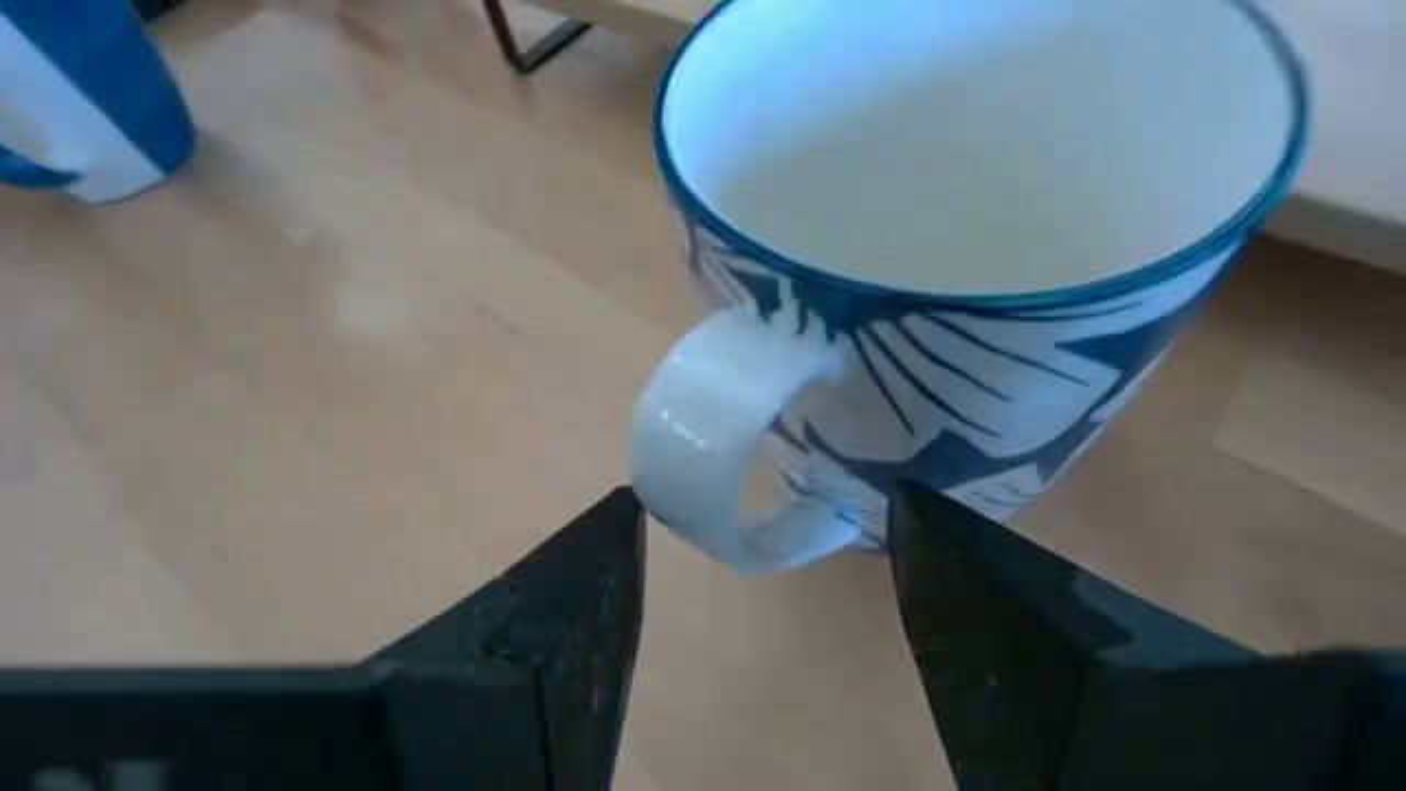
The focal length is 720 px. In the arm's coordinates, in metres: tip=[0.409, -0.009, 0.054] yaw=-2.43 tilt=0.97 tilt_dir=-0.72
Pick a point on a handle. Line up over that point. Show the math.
Handle: pixel (739, 365)
Where the gripper would land: (772, 517)
Error right in the picture ≈ -0.001 m
Error up in the picture ≈ 0.011 m
Picture right, in the arm's axes = (cos(yaw), sin(yaw)) = (cos(-2.43), sin(-2.43)) = (-0.757, -0.653)
Picture up, in the arm's axes = (-sin(yaw), cos(yaw)) = (0.653, -0.757)
Move = error right * picture right + error up * picture up = -0.001 * (-0.757, -0.653) + 0.011 * (0.653, -0.757) = (0.008, -0.008) m
New position = tip + move = (0.409, -0.009) + (0.008, -0.008) = (0.417, -0.017) m
Distance to move = sqrt(0.008^2 + (-0.008)^2) = 0.011 m
Already lined up (within 0.02 m)? 0.011 < 0.02, so yes
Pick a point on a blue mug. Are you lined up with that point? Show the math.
Blue mug: pixel (95, 113)
Where the gripper would land: (772, 517)
Error right in the picture ≈ -0.247 m
Error up in the picture ≈ 0.192 m
Picture right, in the arm's axes = (cos(yaw), sin(yaw)) = (cos(-2.43), sin(-2.43)) = (-0.757, -0.653)
Picture up, in the arm's axes = (-sin(yaw), cos(yaw)) = (0.653, -0.757)
Move = error right * picture right + error up * picture up = -0.247 * (-0.757, -0.653) + 0.192 * (0.653, -0.757) = (0.312, 0.016) m
New position = tip + move = (0.409, -0.009) + (0.312, 0.016) = (0.721, 0.007) m
Distance to move = sqrt(0.312^2 + 0.016^2) = 0.312 m
Lined up (within 0.02 m)? 0.312 >= 0.02, so no
